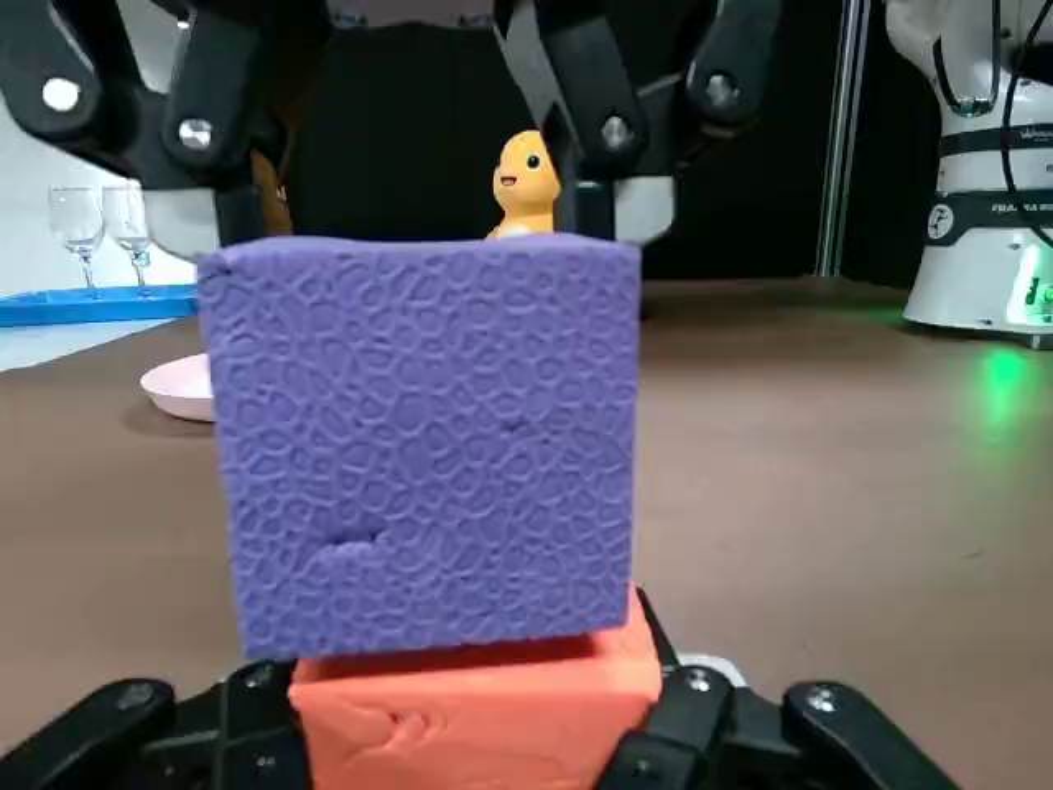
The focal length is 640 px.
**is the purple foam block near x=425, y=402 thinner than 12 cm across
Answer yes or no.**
yes

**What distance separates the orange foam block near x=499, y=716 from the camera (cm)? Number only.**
9.6

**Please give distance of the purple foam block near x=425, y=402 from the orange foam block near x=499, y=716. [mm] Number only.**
50

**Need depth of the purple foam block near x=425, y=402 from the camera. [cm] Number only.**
8.3

